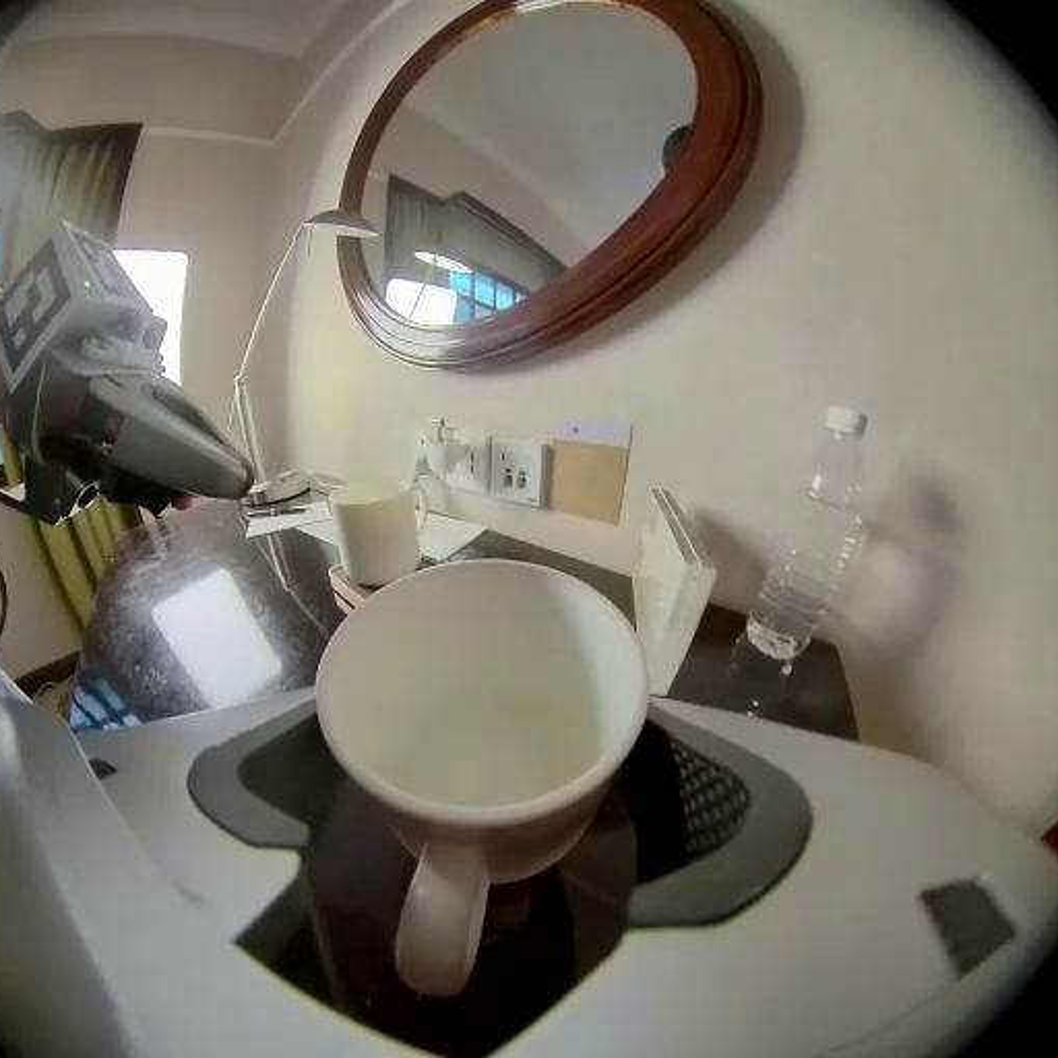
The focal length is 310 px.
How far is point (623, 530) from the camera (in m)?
0.360
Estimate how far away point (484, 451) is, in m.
0.458
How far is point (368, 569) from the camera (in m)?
0.294
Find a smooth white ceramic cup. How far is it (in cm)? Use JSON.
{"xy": [379, 519], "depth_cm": 27.5}
